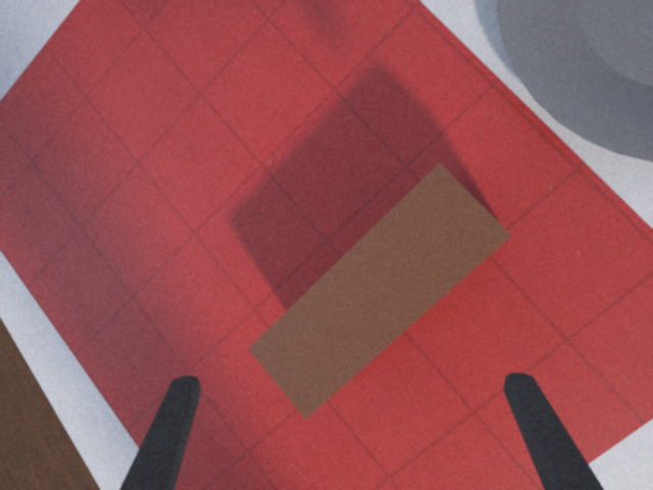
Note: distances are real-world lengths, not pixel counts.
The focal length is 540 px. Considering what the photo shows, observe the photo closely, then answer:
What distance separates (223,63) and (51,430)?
1509 mm

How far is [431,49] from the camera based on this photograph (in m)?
0.249

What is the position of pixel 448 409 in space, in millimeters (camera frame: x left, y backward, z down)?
(-55, -248, 75)

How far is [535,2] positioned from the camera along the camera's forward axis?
224 mm

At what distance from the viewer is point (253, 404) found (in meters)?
0.277

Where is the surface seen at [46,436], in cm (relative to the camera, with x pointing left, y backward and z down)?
(76.4, -148.5, 52.2)

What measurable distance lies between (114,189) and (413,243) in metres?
0.184

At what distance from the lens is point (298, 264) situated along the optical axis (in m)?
0.269

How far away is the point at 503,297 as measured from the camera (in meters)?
0.240

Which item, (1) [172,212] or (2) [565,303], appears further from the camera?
(1) [172,212]

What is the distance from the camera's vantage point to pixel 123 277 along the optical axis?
0.299 metres

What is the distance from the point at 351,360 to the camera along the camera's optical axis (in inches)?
8.03

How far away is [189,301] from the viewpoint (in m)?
0.287

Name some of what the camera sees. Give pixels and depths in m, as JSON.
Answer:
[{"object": "block", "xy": [378, 290], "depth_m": 0.201}]

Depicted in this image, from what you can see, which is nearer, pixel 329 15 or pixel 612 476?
pixel 612 476

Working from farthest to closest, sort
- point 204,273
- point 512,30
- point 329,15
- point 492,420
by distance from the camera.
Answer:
1. point 204,273
2. point 329,15
3. point 492,420
4. point 512,30

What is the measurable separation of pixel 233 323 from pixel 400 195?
10.7 cm

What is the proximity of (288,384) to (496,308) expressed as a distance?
0.098m
